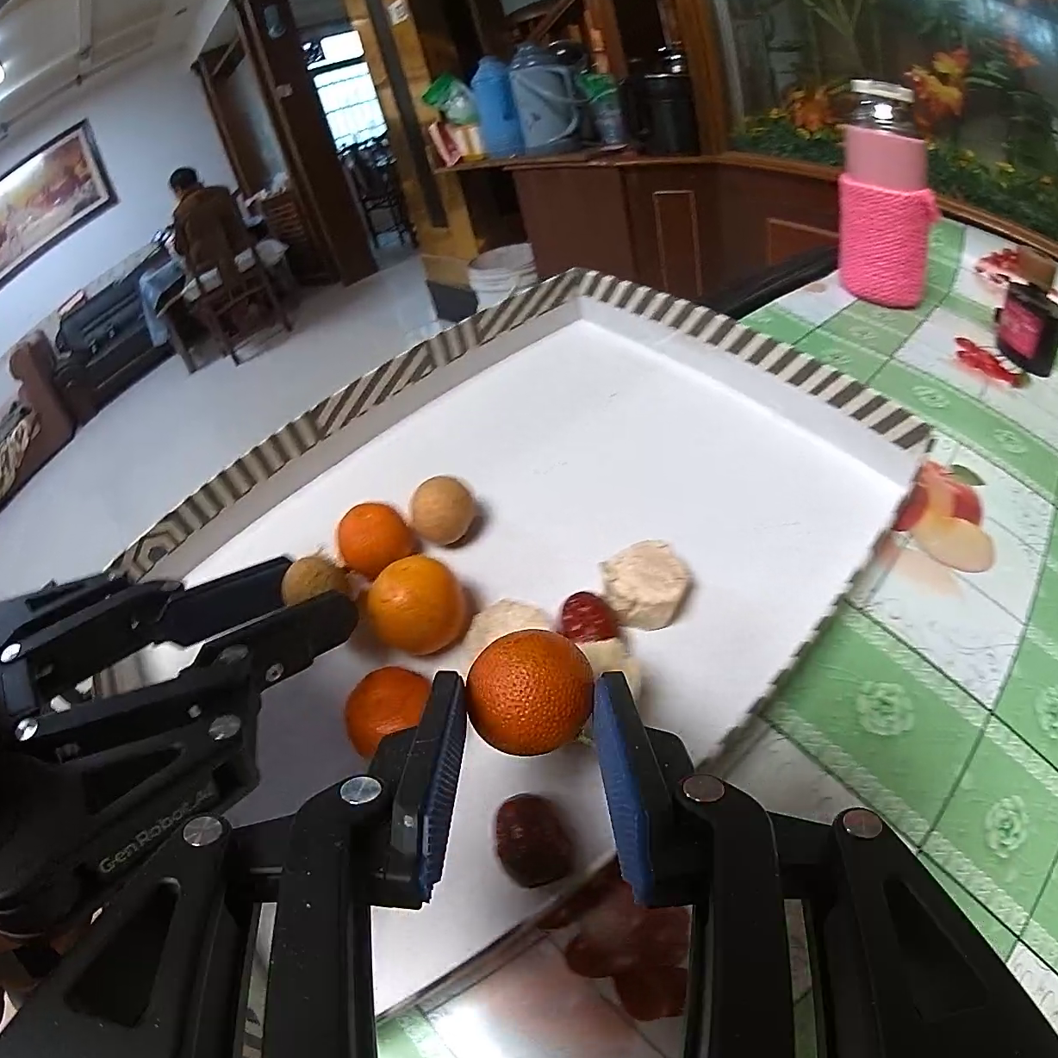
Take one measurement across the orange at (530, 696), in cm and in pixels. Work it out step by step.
Physical size ~ 2.9 cm
Endpoints: (528, 630), (533, 756)
Size in pixels = sqrt((533 - 528)**2 + (756 - 630)**2) = 126 px
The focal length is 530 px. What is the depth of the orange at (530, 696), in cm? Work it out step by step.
Distance = focal length * physical size / size in pixels = 530 * 2.9 / 126 = 12.2 cm
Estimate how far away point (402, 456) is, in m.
0.256
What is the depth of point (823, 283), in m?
0.350
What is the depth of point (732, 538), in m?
0.196
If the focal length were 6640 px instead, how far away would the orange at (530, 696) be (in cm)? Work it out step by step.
Distance = focal length * physical size / size in pixels = 6640 * 2.9 / 126 = 152.8 cm
